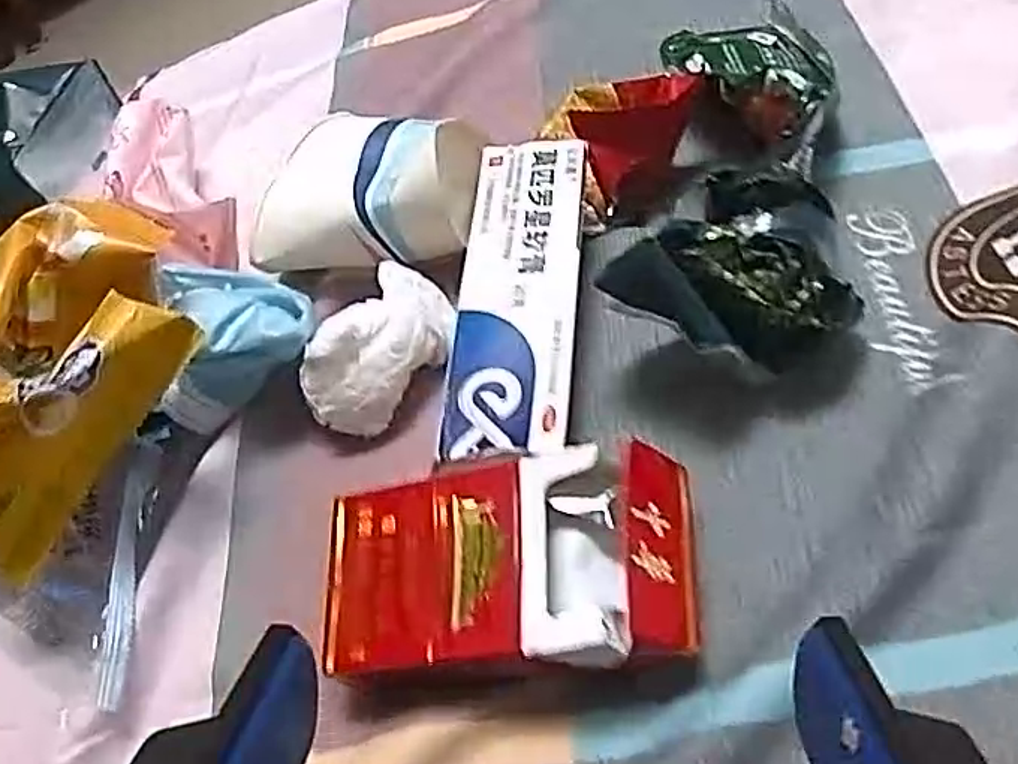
width (the crumpled white wad) = 36 mm.
the blue-and-white tube box camera depth = 301 mm.
the yellow bag seen at (54, 393) / the paper cup seen at (361, 191) distance = 142 mm.
the crumpled white wad length = 63 mm.
real length of the torn red carton = 102 mm.
